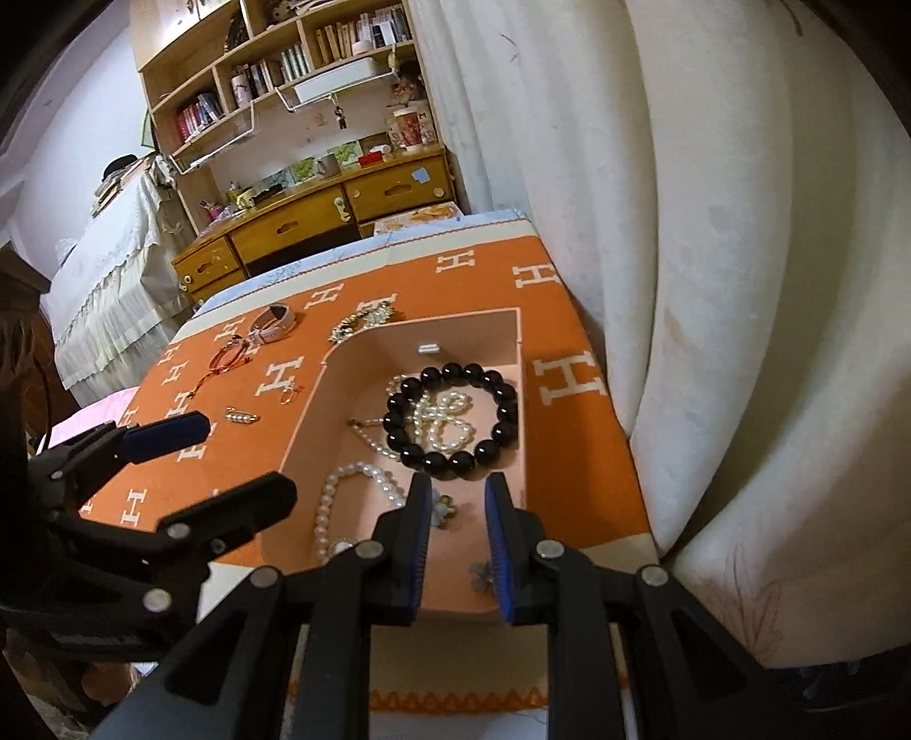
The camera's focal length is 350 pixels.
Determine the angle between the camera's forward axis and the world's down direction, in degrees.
48 degrees
